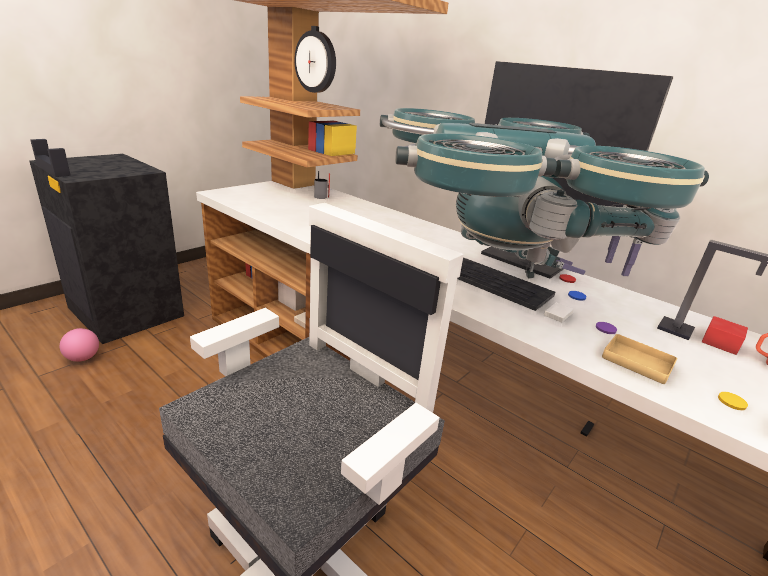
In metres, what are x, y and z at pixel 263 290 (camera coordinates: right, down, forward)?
(-0.613, 0.013, 2.284)

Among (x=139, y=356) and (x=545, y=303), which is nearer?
(x=545, y=303)

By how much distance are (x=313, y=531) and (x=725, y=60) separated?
7.496 ft

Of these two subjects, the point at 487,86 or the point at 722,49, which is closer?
the point at 722,49

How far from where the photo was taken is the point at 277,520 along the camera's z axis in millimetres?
928

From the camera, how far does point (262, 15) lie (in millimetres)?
3056

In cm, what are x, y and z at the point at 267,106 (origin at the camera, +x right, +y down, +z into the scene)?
(-55.7, -86.8, 214.6)

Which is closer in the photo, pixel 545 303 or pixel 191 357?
pixel 545 303

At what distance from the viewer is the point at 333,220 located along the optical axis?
122.1 cm

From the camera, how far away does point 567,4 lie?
2139mm

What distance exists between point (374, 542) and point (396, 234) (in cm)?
105.6

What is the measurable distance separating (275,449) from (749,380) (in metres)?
1.25

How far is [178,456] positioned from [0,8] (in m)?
2.34

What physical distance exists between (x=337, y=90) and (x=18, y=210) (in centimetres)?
208.8

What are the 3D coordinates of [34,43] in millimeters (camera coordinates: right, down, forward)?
(-1738, -1216, 2233)

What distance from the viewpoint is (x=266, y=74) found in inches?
127.31

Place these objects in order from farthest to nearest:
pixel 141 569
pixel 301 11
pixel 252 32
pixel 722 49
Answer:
pixel 252 32
pixel 301 11
pixel 722 49
pixel 141 569

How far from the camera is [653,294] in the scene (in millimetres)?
2259

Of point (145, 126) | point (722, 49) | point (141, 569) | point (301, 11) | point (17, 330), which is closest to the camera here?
point (141, 569)

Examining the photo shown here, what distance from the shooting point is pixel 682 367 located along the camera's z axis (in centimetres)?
122.9

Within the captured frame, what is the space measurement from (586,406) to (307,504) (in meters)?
1.72

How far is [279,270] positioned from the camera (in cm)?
214.7

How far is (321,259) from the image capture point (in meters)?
1.29
